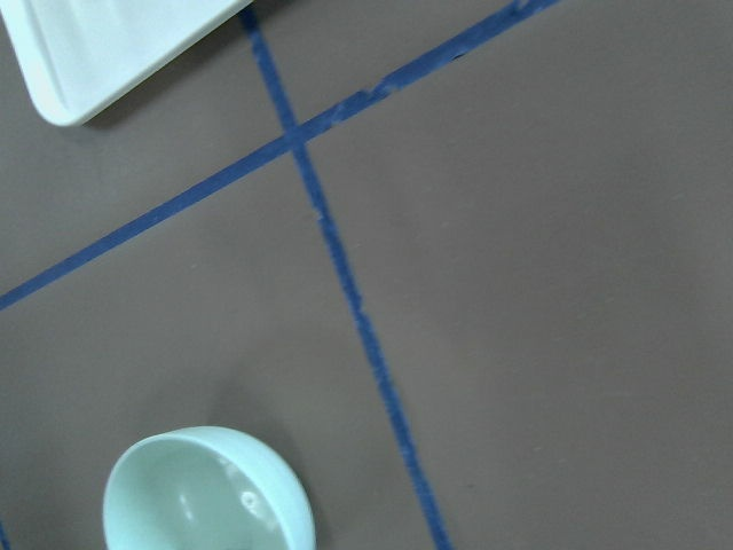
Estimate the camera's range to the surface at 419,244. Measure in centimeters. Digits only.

27.8

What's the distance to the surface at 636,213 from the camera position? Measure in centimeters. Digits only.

23.7

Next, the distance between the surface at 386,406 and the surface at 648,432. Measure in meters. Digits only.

0.131

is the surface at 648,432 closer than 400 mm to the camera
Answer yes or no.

yes

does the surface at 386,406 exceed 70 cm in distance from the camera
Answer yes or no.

no

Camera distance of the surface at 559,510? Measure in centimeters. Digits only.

26.8

